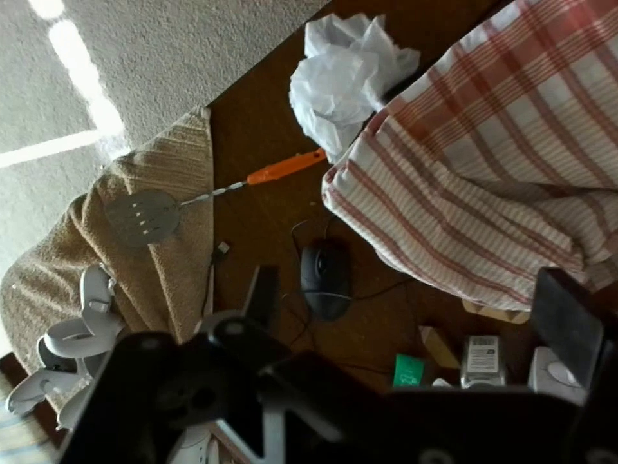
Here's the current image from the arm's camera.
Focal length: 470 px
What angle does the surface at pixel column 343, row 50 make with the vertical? About 61°.
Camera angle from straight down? About 29°.
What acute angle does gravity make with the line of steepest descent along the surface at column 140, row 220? About 76°.
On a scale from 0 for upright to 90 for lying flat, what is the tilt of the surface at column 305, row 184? About 90°.
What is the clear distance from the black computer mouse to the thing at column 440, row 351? About 3.5 in.
